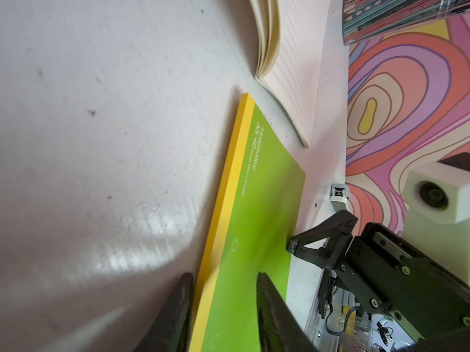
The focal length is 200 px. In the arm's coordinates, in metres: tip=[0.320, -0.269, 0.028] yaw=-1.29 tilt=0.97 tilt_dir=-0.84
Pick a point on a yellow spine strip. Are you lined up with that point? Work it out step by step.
Yellow spine strip: at (230, 188)
Spot straight below the gripper: (209, 277)
Error right in the picture ≈ 0.017 m
Error up in the picture ≈ 0.041 m
Picture right, in the arm's axes = (cos(yaw), sin(yaw)) = (cos(-1.29), sin(-1.29)) = (0.277, -0.961)
Picture up, in the arm's axes = (-sin(yaw), cos(yaw)) = (0.961, 0.277)
Move = error right × picture right + error up × picture up = 0.017 × (0.277, -0.961) + 0.041 × (0.961, 0.277) = (0.044, -0.005) m
New position = tip + move = (0.320, -0.269) + (0.044, -0.005) = (0.364, -0.274) m
Distance to move = √(0.044² + (-0.005)²) = 0.044 m
Lined up (within 0.02 m)? 0.044 ≥ 0.02, so no
